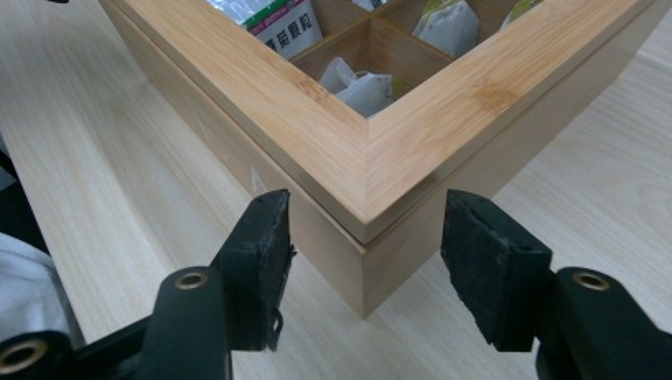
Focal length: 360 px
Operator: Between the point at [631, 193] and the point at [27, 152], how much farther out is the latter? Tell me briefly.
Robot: By about 1.7 inches.
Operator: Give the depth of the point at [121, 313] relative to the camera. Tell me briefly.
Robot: Approximately 6.6 inches.
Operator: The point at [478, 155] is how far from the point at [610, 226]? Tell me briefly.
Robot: Somewhere around 5.1 inches.
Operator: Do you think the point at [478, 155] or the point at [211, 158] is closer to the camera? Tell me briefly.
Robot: Should be the point at [478, 155].
